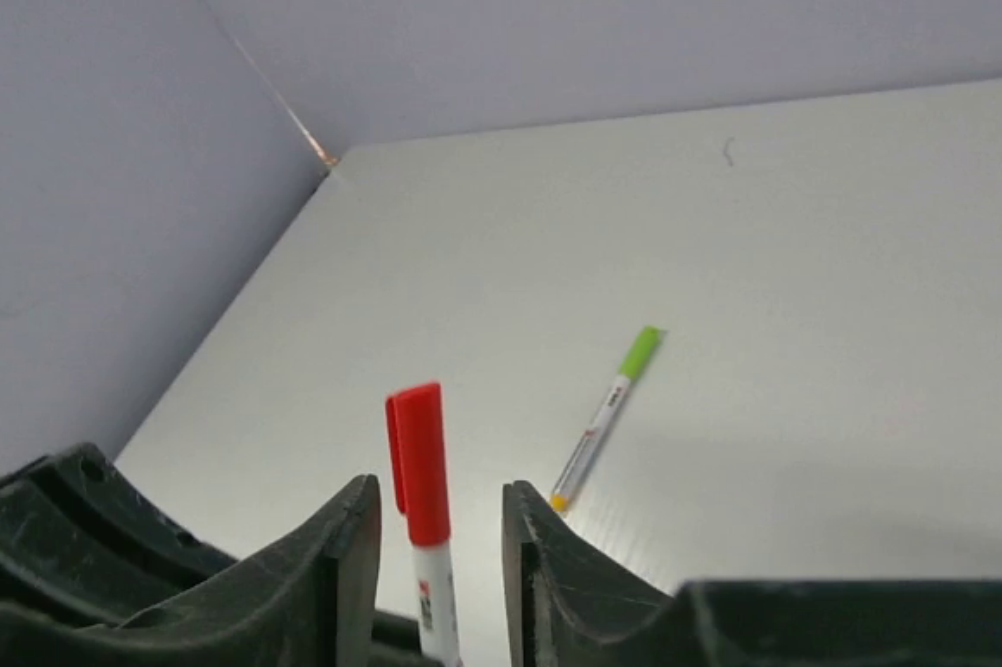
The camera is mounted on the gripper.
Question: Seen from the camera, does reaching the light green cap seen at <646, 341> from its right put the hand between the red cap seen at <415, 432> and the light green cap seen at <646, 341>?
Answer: no

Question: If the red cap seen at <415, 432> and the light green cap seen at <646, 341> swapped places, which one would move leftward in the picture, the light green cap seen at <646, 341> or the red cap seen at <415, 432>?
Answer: the light green cap

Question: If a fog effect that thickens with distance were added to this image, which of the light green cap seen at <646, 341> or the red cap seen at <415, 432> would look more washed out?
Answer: the light green cap

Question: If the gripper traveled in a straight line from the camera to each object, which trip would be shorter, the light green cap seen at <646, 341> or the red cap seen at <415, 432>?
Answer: the red cap

